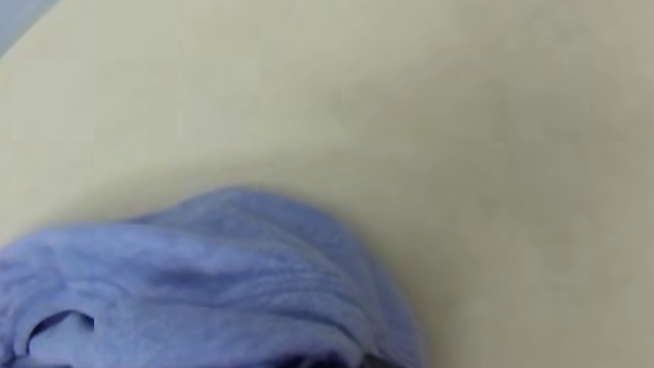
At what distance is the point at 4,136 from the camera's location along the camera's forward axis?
0.269 meters

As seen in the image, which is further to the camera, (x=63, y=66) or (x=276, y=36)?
(x=63, y=66)

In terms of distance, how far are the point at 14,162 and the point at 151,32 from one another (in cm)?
13.3

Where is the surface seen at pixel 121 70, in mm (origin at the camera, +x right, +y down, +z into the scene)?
(-130, -76, 257)

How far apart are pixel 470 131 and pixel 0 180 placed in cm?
31.0

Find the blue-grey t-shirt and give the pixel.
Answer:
(163, 282)

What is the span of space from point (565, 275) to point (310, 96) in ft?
0.511

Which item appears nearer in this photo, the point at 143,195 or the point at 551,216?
the point at 551,216

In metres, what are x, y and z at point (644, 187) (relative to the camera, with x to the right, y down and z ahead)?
(0.163, -0.004, 0.189)

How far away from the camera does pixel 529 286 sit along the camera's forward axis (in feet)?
0.619

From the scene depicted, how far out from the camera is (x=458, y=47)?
223 mm

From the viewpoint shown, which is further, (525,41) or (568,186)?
(525,41)

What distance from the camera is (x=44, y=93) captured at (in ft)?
0.881

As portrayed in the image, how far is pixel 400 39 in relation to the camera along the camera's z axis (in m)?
0.229

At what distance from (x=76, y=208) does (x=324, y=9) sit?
18.5 centimetres

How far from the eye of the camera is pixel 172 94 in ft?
0.803

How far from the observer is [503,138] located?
207 mm

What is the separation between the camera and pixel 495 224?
0.198 m
